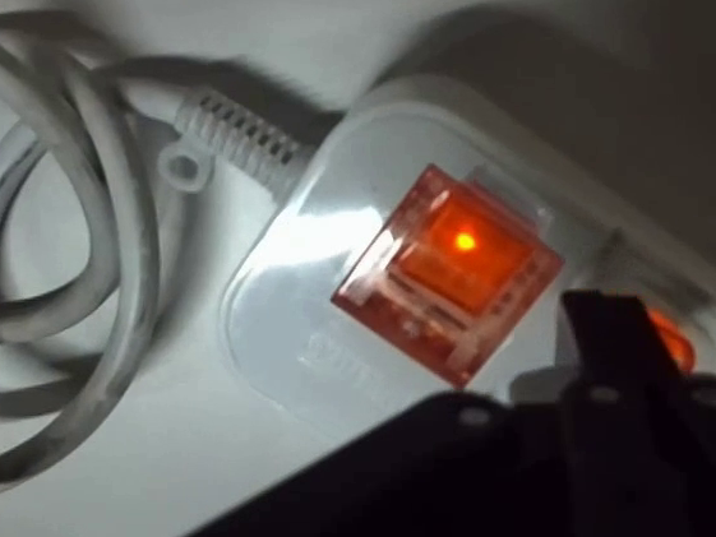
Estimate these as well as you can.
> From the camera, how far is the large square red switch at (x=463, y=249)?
0.177 m
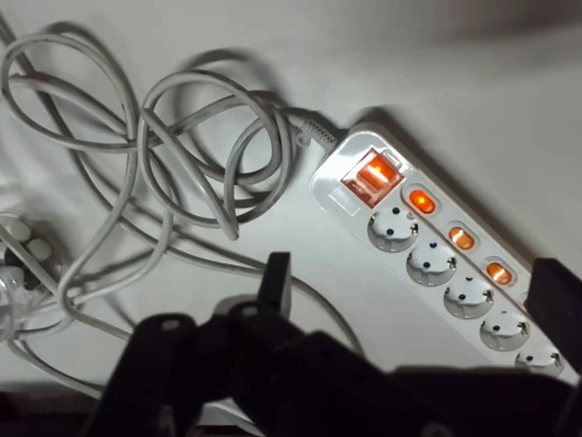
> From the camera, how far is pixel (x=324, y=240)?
0.390 m
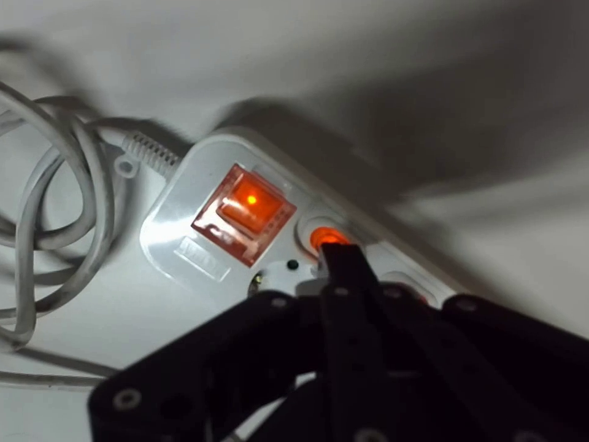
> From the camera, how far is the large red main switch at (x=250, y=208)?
0.186 m
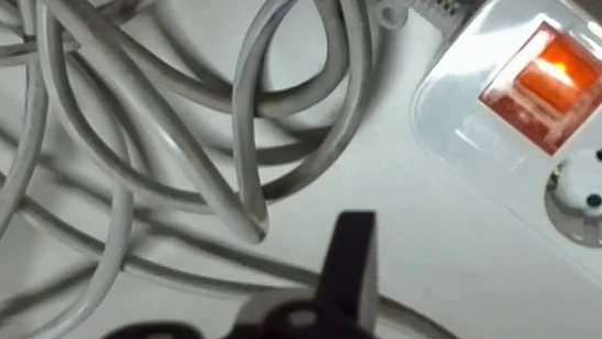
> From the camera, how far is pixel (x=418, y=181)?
0.326 m
